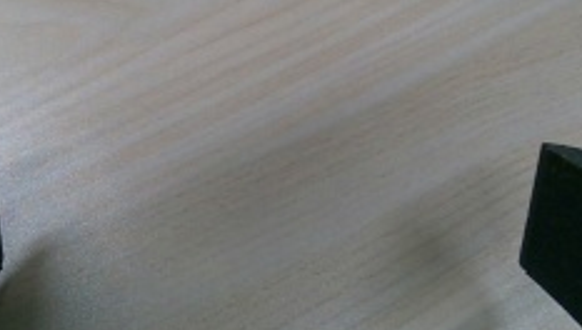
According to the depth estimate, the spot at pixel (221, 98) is 17.0cm from the camera.
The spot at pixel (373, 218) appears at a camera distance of 16.3cm.
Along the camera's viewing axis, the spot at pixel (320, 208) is 16.1cm out.
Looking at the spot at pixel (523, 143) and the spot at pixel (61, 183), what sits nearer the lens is the spot at pixel (61, 183).
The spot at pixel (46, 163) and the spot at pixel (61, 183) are 0.8cm apart.
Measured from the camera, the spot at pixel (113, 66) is 16.8cm away.
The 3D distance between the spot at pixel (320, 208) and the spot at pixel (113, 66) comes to 7.9cm.
